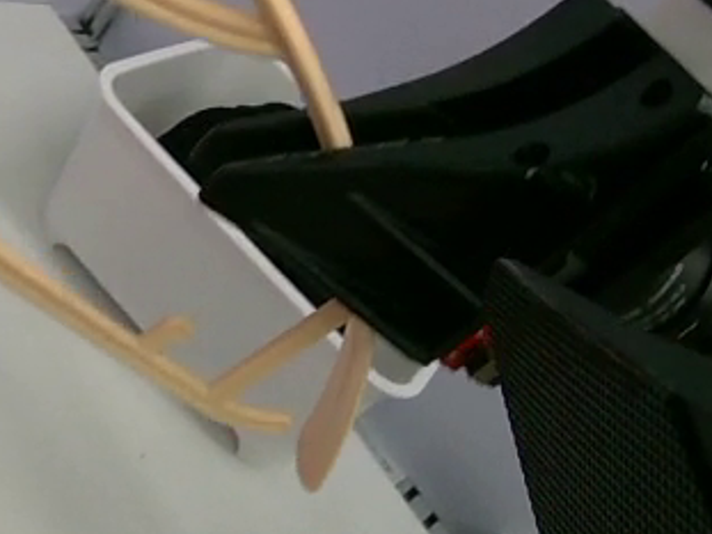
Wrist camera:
Need to know if the surface at column 83, row 347 is further from the camera than the surface at column 694, row 267.
Yes.
what depth is the surface at column 17, row 450 at
Give it in mm.
612mm.
distance from camera to the surface at column 209, row 452 (mm)?
734mm.
What is the direct line distance between the surface at column 694, row 267 and the surface at column 17, row 450 (mm)?
496mm.
i need the depth for the surface at column 170, row 200
Give it in mm.
657mm.
